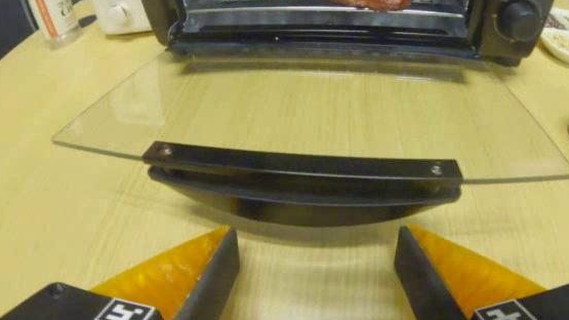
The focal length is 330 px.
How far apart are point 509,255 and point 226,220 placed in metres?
0.149

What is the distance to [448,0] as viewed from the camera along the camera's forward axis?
0.230 meters

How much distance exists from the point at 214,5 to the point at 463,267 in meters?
0.293

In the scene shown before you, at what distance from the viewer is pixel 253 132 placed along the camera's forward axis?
0.213m

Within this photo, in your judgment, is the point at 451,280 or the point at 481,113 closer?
the point at 451,280

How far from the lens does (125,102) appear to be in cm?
25.3

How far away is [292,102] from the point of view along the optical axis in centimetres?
23.5

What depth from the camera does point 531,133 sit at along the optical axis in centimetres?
18.5

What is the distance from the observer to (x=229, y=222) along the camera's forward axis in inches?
6.89

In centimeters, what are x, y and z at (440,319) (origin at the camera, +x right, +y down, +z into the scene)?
(4.7, 6.3, 8.7)

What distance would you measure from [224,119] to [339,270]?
0.455 ft

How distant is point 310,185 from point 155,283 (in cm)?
7.5

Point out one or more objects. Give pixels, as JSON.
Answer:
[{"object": "lowered glass door", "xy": [313, 116]}]

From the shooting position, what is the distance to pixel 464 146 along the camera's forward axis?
7.36 inches

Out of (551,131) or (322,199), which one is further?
(551,131)

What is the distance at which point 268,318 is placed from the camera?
0.134 m

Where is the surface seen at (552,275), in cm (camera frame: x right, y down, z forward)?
(13.0, 7.7, 11.6)

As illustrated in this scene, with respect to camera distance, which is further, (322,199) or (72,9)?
(72,9)
